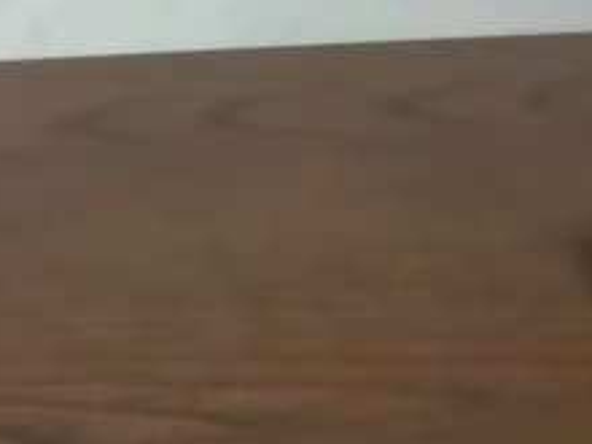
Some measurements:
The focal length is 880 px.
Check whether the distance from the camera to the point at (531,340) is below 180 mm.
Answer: No.
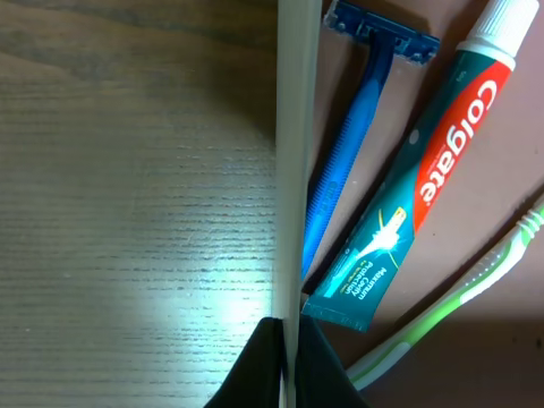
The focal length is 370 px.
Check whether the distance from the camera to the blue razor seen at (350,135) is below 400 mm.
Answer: Yes.
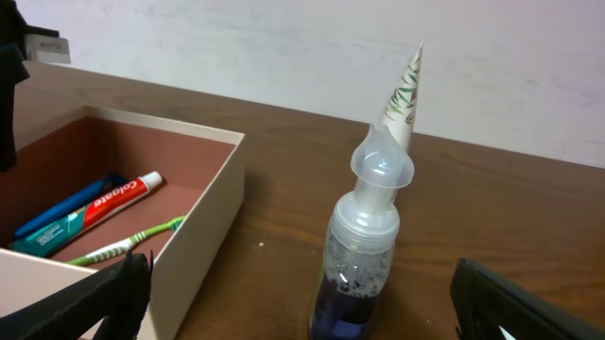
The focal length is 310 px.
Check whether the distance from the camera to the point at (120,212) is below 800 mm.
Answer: Yes.
